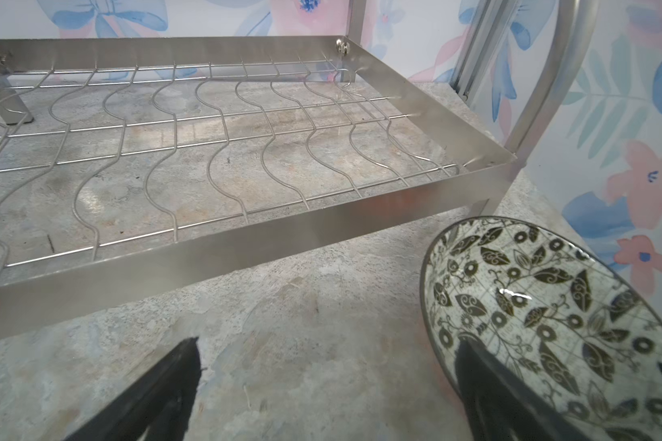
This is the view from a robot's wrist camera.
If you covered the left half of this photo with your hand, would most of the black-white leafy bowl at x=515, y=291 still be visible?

yes

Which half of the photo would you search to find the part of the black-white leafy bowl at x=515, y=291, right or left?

right

